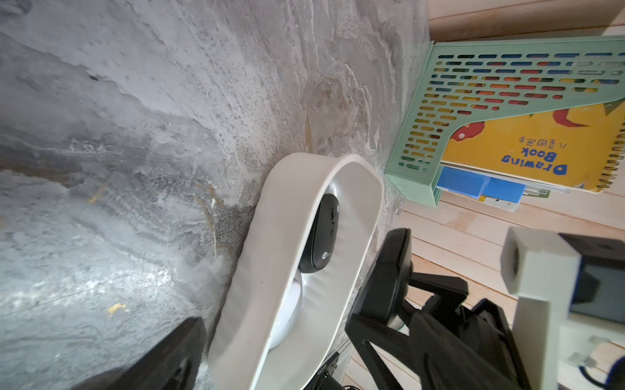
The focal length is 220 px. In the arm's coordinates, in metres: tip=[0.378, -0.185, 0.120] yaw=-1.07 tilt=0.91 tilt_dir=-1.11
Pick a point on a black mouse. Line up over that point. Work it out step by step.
Black mouse: at (322, 236)
Going straight down, the gripper lands at: (187, 231)
Error right in the image ≈ 0.123 m
Error up in the image ≈ -0.065 m
Image right, in the arm's axes = (cos(yaw), sin(yaw)) = (cos(-1.07), sin(-1.07)) = (0.480, -0.877)
Image up, in the arm's axes = (-sin(yaw), cos(yaw)) = (0.877, 0.480)
Move = error right * image right + error up * image up = 0.123 * (0.480, -0.877) + (-0.065) * (0.877, 0.480) = (0.002, -0.139) m
New position = tip + move = (0.378, -0.185) + (0.002, -0.139) = (0.380, -0.324) m
Distance to move = sqrt(0.002^2 + (-0.139)^2) = 0.139 m
Lined up before the move (within 0.02 m)? 0.139 >= 0.02, so no
